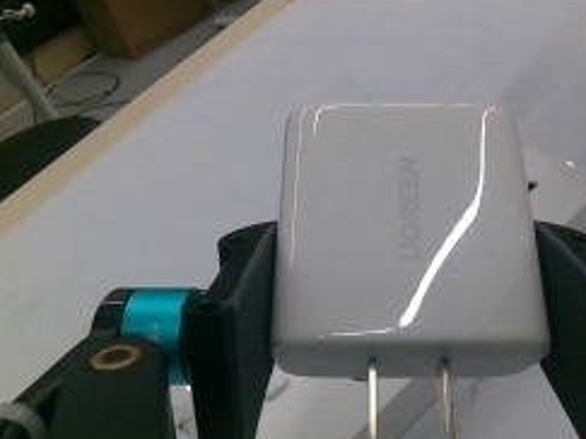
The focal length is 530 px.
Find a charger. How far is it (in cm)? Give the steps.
Location: (411, 300)
Edges: (276, 278), (538, 278)
Size in pixels = 538 - 276 = 262 px
Actual size ~ 4.5 cm
Distance = focal length * actual size / size in pixels = 530 * 4.5 / 262 = 9.1 cm
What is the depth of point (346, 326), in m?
0.085
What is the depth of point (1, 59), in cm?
155.8
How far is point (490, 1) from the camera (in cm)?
49.9
